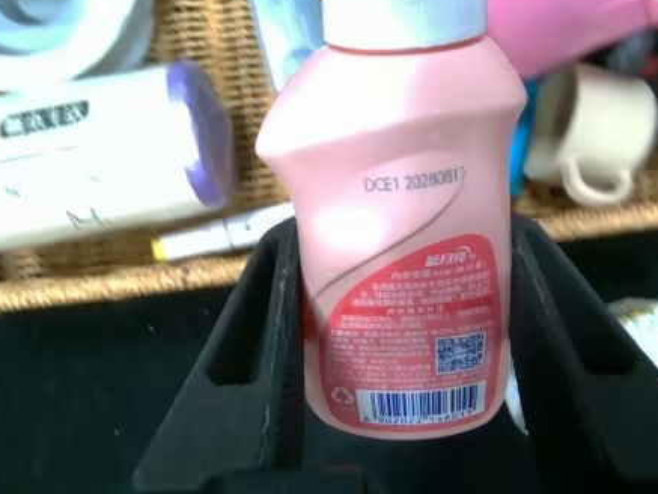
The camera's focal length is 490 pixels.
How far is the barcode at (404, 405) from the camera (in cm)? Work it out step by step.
Physical span ≈ 2.6 cm
Edge pixels: (359, 409), (484, 400)
Span in the image = sqrt((484 - 359)^2 + (409 - 400)^2) = 125 px
Depth = focal length * physical span / span in the image = 490 * 2.6 / 125 = 10.2 cm
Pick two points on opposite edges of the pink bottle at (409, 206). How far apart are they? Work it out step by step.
Physical span ≈ 4.3 cm
Edge pixels: (292, 199), (509, 212)
Span in the image = sqrt((509 - 292)^2 + (212 - 199)^2) = 217 px
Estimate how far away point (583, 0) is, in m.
0.162
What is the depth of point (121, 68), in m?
0.229
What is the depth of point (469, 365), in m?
0.098
